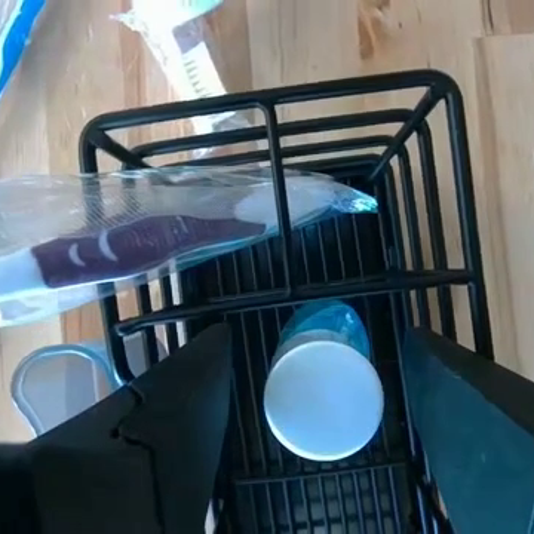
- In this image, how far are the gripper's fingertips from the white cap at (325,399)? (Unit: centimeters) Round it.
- Around 3 cm to the white cap at (325,399).
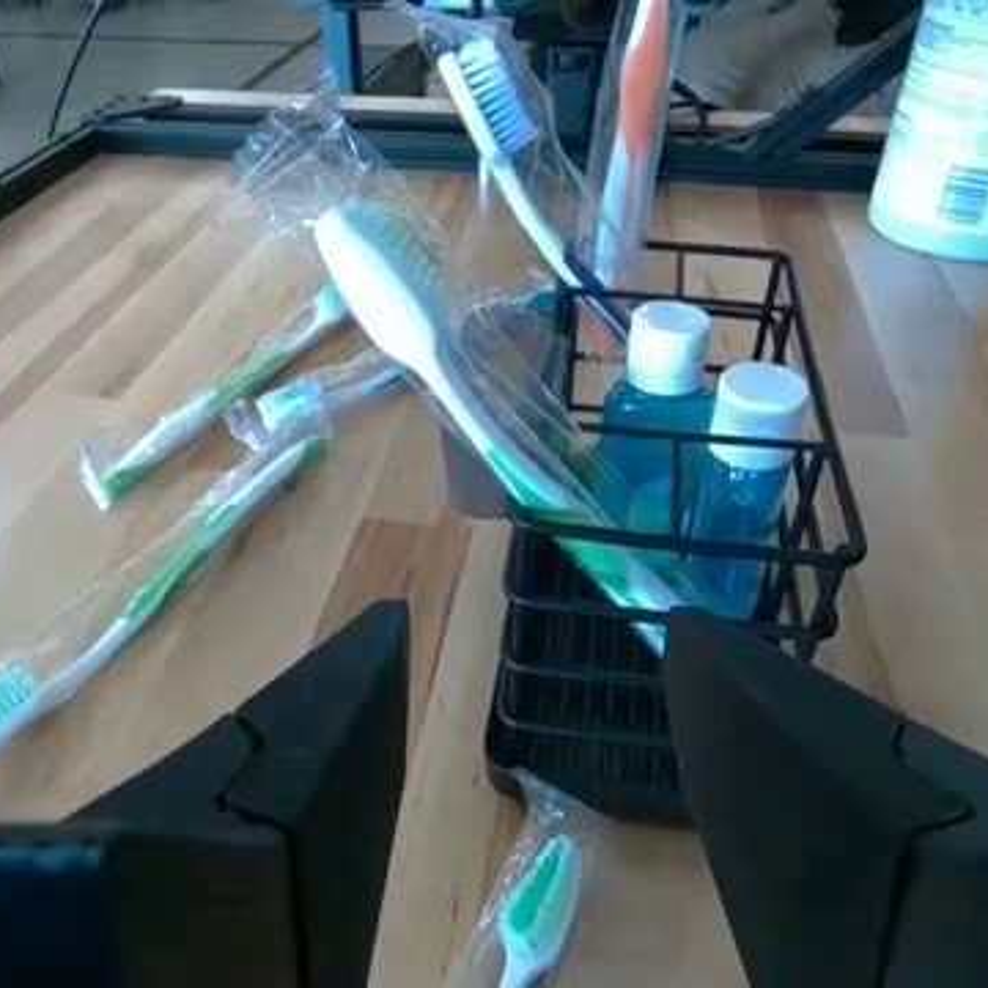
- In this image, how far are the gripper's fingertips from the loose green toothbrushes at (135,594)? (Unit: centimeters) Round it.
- Around 23 cm to the loose green toothbrushes at (135,594).
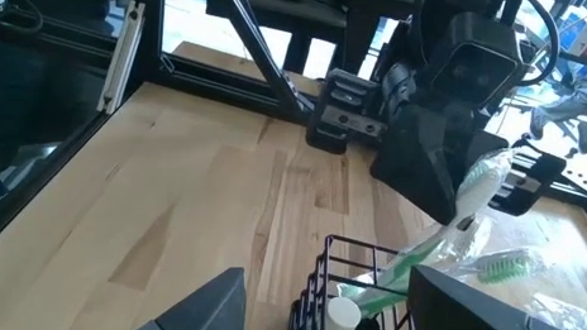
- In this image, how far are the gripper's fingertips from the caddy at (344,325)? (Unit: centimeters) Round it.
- Around 15 cm to the caddy at (344,325).
